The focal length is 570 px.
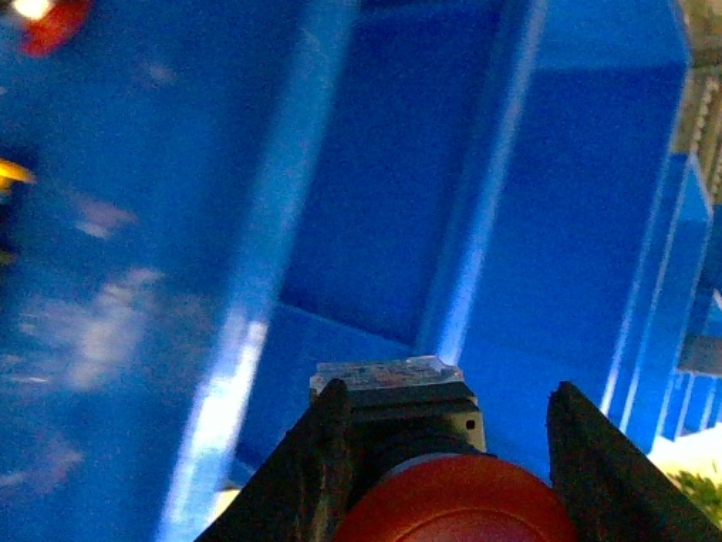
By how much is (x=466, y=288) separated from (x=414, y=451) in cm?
18.1

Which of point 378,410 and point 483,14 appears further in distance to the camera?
point 483,14

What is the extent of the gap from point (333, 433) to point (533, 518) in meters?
0.031

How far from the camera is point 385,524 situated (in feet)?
0.229

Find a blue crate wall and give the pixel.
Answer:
[365, 138]

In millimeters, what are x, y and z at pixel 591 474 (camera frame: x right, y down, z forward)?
(32, 29, 77)

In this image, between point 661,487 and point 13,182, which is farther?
point 13,182

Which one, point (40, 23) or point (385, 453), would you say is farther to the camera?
point (40, 23)

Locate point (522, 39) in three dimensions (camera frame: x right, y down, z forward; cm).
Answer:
(7.7, -11.0, 26.5)

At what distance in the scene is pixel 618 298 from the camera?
1.809ft

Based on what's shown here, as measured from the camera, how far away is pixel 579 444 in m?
0.081

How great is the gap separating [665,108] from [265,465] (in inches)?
23.65

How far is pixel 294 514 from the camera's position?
7.1 centimetres

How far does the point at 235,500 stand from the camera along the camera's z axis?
7.2 centimetres

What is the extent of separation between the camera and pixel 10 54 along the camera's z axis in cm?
26.3

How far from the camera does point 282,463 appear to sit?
77mm

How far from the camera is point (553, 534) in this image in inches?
2.79

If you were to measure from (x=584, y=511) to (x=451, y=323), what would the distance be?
0.183 m
